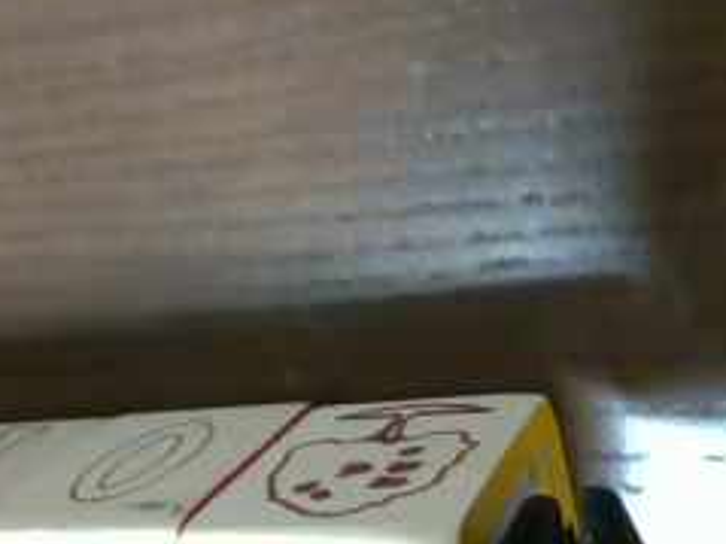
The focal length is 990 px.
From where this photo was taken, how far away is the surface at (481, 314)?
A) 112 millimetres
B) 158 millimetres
A) 112 millimetres
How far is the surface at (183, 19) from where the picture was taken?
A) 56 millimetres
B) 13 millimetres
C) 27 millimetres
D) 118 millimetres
D) 118 millimetres
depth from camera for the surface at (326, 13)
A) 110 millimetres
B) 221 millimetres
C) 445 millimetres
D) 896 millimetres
A) 110 millimetres
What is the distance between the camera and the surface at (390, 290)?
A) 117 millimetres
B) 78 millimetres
A) 117 millimetres
